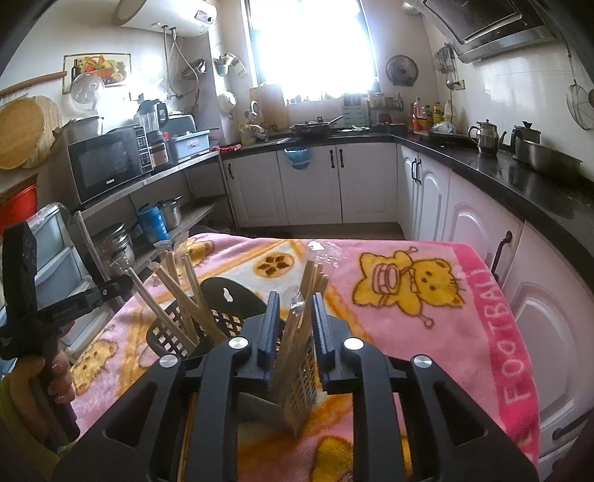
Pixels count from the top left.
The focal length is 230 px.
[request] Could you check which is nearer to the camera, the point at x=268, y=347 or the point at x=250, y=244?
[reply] It's the point at x=268, y=347.
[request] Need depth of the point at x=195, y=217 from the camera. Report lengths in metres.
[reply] It's 1.33 m away.
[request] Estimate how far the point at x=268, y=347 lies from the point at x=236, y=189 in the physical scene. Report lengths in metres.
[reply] I get 1.73 m.
